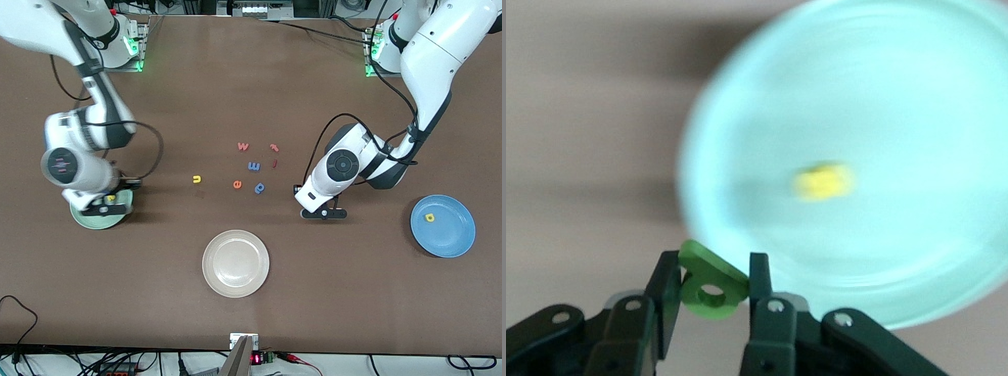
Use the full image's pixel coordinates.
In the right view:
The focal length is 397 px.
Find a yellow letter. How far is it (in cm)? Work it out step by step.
Location: (824, 182)
Edge pixels: (794, 188), (853, 175)
Size in pixels = sqrt((853 - 794)^2 + (188 - 175)^2) = 60 px
Real size: about 3.5 cm
Depth = focal length * real size / size in pixels = 397 * 3.5 / 60 = 23.2 cm
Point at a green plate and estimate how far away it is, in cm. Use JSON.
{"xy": [904, 90], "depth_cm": 21.3}
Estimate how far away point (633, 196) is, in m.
0.237
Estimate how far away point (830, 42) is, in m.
0.203
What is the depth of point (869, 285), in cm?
24.6
